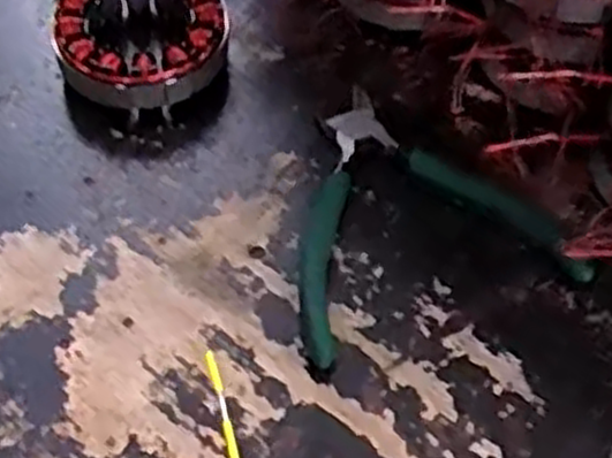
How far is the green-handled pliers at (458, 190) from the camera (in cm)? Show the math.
Edge pixels: (298, 266), (593, 267)
Actual size across the line of sight: about 13.7 cm
Apparent size = sqrt((593 - 298)^2 + (267 - 266)^2) = 295 px
Focal length: about 910 px
Distance = focal length * actual size / apparent size = 910 * 13.7 / 295 = 42.3 cm
